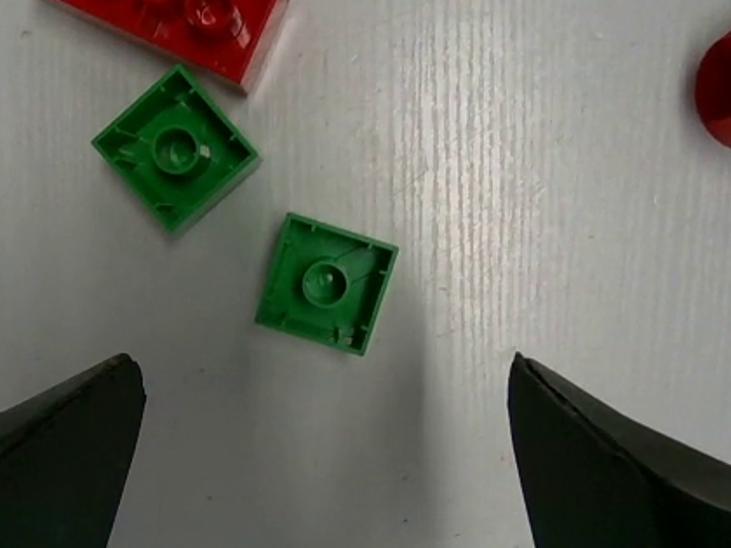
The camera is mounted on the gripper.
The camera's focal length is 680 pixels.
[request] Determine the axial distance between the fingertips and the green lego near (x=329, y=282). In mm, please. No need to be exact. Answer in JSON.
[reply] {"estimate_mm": 42}
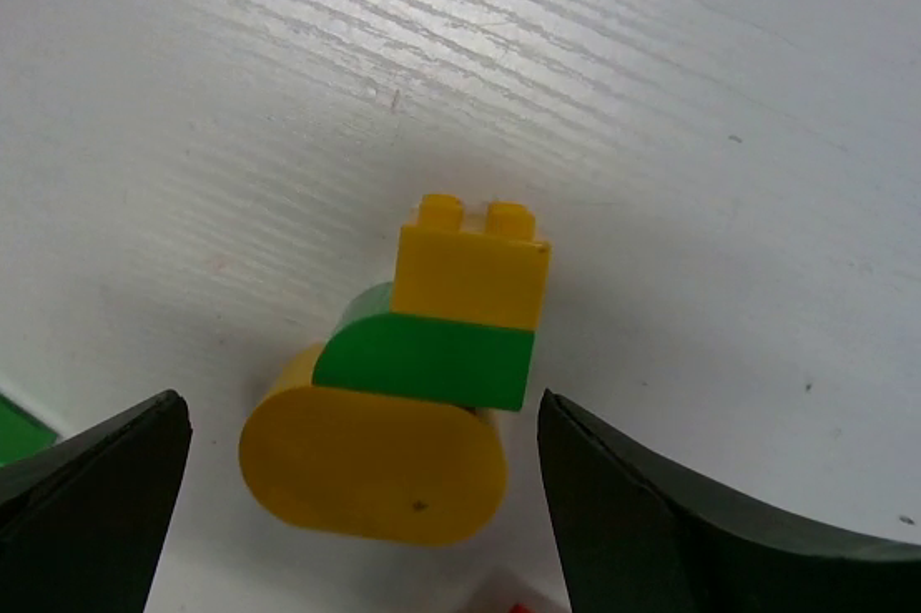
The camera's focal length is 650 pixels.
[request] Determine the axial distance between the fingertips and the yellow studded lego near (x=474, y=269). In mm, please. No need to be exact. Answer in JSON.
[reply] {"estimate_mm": 17}
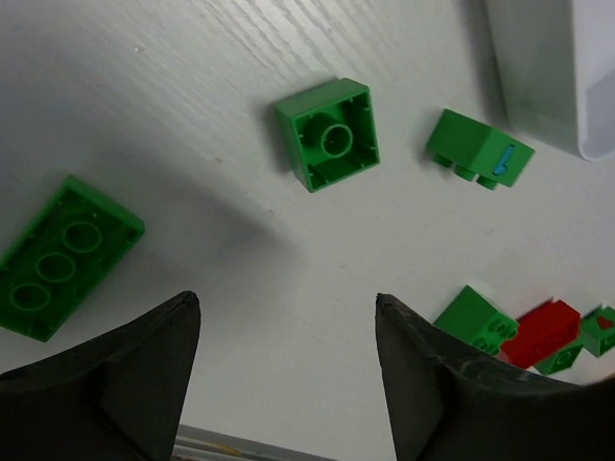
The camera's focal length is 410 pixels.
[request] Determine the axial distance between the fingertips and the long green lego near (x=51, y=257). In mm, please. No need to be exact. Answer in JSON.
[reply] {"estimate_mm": 11}
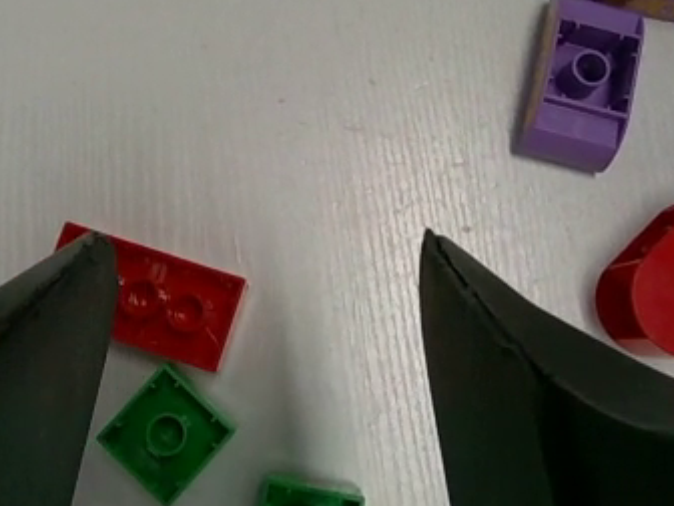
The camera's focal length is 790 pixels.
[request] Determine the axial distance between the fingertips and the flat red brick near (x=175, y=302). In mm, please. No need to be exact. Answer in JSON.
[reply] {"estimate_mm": 46}
